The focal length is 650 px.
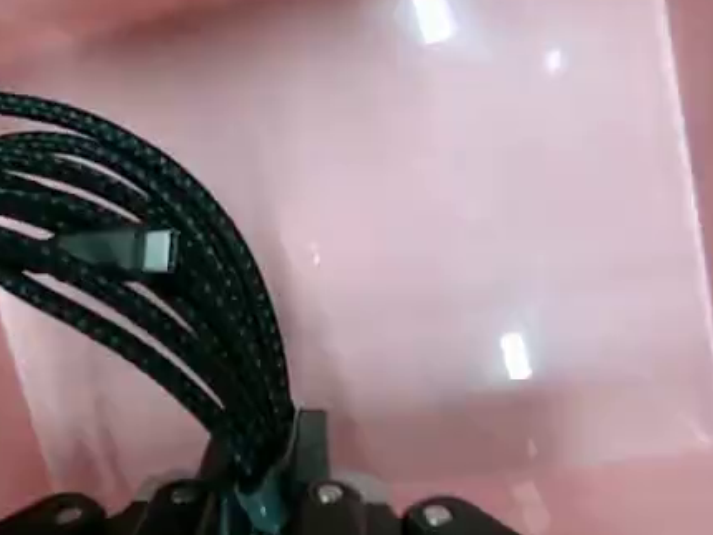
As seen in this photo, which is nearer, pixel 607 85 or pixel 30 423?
pixel 607 85

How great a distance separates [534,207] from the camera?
25.5 centimetres

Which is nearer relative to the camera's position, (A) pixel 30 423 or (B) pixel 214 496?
(B) pixel 214 496

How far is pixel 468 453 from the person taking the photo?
0.279m

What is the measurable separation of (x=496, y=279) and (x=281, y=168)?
97 mm

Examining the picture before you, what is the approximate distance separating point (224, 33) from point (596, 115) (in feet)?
0.482

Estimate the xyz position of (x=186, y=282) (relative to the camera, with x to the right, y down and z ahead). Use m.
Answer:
(-0.038, 0.003, 0.143)

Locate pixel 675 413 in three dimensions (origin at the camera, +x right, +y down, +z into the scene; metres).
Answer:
(0.127, 0.058, 0.268)

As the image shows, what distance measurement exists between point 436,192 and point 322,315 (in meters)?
0.069

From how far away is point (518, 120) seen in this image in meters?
0.248

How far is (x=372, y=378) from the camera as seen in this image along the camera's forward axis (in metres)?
0.275

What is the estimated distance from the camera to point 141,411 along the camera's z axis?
0.290 meters

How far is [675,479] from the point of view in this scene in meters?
0.257

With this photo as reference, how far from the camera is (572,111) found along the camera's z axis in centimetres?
24.6

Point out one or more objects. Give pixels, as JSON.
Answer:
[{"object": "longer cable", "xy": [237, 345]}]

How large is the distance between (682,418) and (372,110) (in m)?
0.174

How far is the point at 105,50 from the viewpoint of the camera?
0.253 meters

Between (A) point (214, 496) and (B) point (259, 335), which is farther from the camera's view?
(B) point (259, 335)
